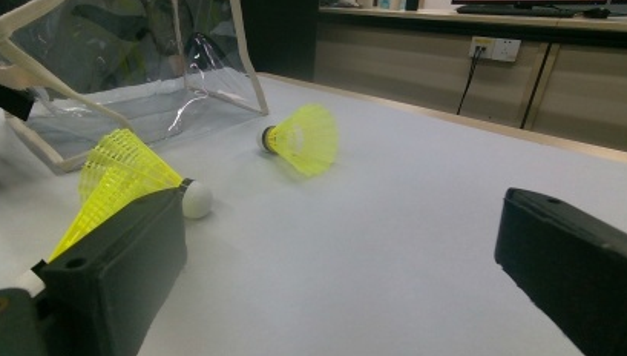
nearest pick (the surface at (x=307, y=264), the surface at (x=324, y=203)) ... the surface at (x=307, y=264)
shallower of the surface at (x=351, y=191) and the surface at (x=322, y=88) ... the surface at (x=351, y=191)
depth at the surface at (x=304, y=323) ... 16.9 cm
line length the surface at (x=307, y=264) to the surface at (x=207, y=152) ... 19.2 cm
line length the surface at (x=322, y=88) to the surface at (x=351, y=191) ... 35.0 cm
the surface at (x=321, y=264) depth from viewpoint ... 20.6 cm
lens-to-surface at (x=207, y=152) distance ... 34.5 cm
